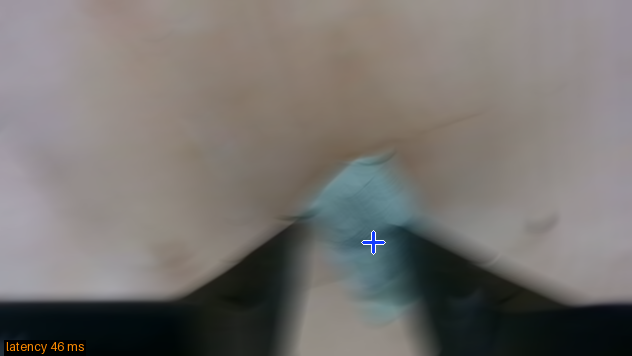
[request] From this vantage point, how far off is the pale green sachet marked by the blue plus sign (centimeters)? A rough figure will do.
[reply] 10 cm
